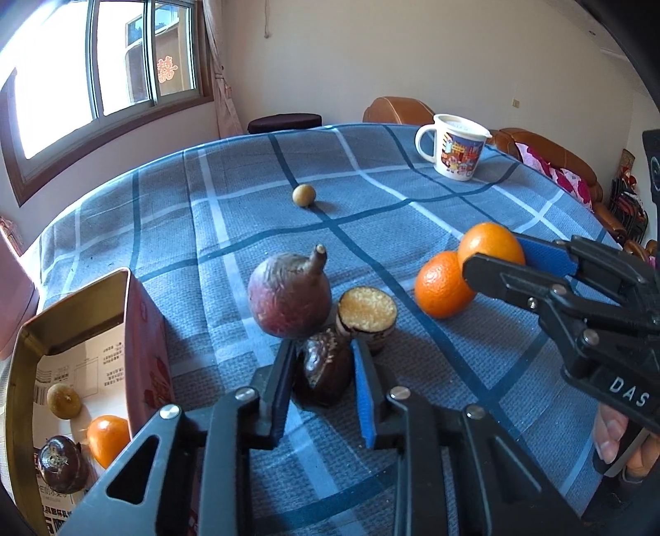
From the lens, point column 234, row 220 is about 24.1 centimeters away.
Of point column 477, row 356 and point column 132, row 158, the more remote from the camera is point column 132, row 158.
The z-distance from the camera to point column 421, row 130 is 34.1 centimeters.
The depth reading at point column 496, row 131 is 168.8 centimeters.
